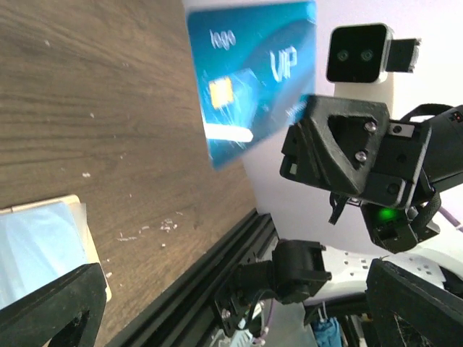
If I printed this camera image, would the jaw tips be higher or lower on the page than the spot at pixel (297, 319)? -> higher
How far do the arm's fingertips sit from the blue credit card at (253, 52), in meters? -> 0.083 m
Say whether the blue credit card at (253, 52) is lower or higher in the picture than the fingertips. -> higher
